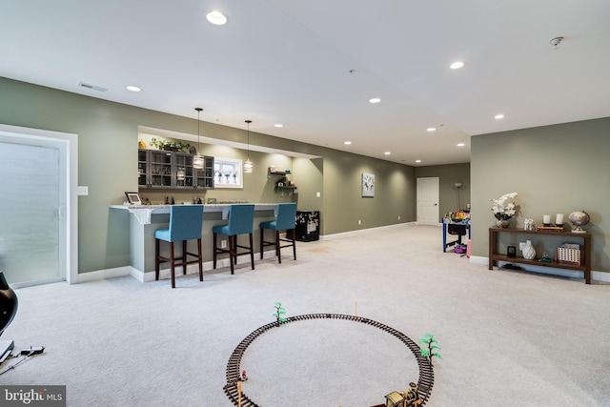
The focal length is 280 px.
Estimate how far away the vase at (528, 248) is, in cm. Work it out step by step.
Endpoints: (529, 240), (529, 260)
Actual size: about 30.7 cm
Apparent size = 260 - 240 = 20 px
Distance = focal length * actual size / apparent size = 280 * 30.7 / 20 = 429.8 cm
